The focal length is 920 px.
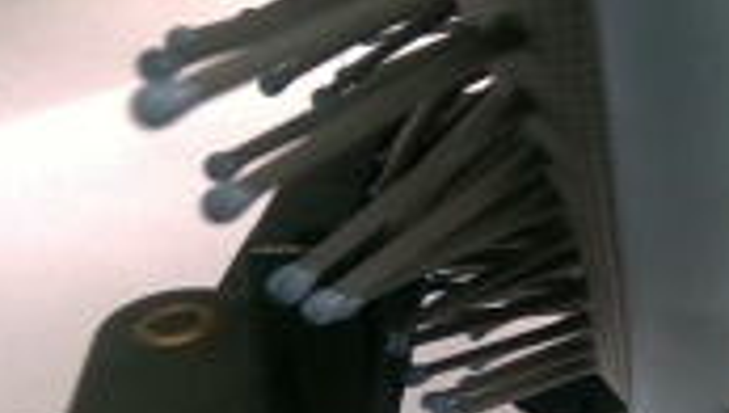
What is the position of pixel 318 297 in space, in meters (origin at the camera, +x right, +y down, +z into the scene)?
(-0.004, 0.008, 0.082)

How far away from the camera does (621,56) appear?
6.0 centimetres

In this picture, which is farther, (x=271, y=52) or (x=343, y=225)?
(x=343, y=225)

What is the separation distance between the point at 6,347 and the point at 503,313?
0.450 feet

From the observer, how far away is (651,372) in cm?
8.7

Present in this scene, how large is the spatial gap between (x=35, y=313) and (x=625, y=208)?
0.164m

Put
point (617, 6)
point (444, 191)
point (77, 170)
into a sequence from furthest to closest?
point (77, 170), point (444, 191), point (617, 6)

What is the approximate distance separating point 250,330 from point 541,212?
0.090 feet

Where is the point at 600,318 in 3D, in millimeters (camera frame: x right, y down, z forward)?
(23, 11, 87)

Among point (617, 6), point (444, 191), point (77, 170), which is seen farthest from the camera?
point (77, 170)

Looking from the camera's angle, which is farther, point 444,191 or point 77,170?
point 77,170

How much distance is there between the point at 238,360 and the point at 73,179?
0.547 feet

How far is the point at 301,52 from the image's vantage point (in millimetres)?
68

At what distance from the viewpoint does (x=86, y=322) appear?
20.9 cm

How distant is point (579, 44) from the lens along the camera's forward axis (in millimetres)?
63

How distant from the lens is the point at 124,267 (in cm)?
22.0

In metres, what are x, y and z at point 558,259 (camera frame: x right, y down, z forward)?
(0.020, 0.005, 0.091)

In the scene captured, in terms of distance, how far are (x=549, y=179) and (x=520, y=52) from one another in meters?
0.015

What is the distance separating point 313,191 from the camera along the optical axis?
0.297 feet

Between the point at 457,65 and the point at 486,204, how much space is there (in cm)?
1.4

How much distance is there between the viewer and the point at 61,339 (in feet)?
0.670

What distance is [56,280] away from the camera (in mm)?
213
